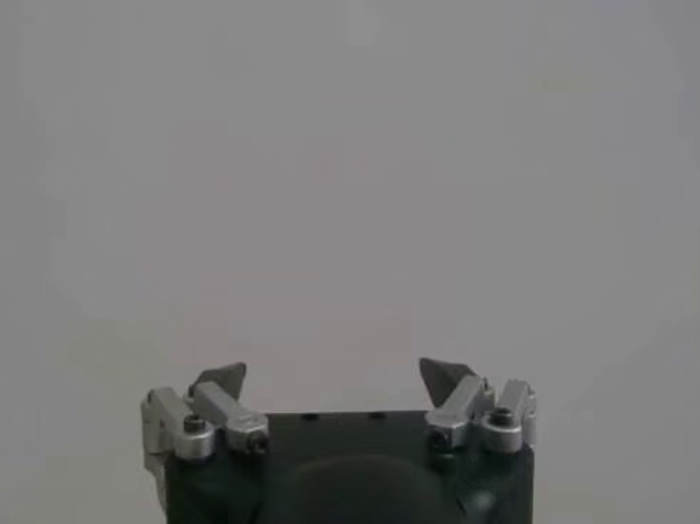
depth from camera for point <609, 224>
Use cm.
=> The depth is 44.8 centimetres.
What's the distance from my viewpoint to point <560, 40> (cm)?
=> Around 47.7 centimetres.
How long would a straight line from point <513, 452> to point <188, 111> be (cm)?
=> approx 41.7 centimetres
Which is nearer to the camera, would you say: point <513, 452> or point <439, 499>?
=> Point <439, 499> is closest.
